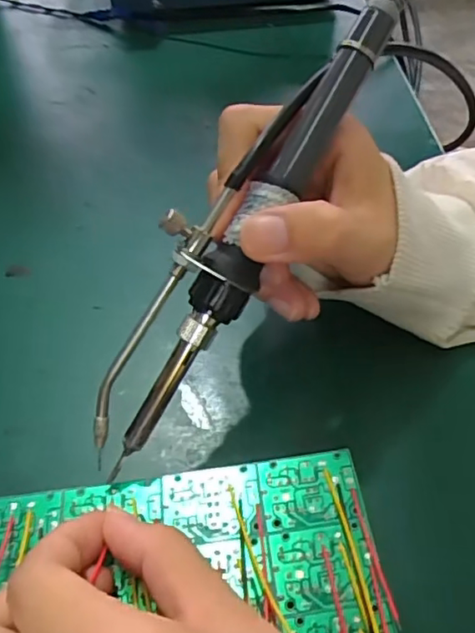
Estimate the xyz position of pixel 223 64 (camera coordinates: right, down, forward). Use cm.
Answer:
(-1.0, -18.2, 40.7)

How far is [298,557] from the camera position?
0.19 meters

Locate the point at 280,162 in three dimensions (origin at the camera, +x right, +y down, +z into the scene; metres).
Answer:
(0.015, -0.053, 0.194)

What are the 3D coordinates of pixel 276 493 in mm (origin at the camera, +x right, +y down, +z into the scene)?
(14, 63, 207)

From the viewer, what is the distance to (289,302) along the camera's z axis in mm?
216

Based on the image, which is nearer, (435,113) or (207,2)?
(207,2)

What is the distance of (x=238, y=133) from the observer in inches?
7.81

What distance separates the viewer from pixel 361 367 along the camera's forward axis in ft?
0.82

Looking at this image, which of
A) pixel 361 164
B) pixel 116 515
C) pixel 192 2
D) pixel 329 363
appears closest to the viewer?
pixel 116 515

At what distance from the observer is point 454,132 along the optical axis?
1520 mm

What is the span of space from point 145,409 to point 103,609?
0.247ft

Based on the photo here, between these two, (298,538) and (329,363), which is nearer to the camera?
(298,538)

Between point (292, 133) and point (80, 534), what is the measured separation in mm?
147

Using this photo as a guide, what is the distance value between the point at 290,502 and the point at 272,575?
0.082 feet

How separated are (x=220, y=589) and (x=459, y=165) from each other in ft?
0.66

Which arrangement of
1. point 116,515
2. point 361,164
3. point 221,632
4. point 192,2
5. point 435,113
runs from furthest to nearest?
point 435,113 > point 192,2 > point 361,164 > point 116,515 > point 221,632

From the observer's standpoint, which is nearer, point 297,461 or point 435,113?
point 297,461

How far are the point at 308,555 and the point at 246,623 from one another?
4.5cm

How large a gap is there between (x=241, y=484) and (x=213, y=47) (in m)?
0.33

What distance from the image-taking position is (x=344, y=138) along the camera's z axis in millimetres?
205

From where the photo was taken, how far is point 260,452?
9.18 inches

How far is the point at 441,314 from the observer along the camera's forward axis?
0.24 metres

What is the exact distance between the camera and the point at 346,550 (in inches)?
7.64
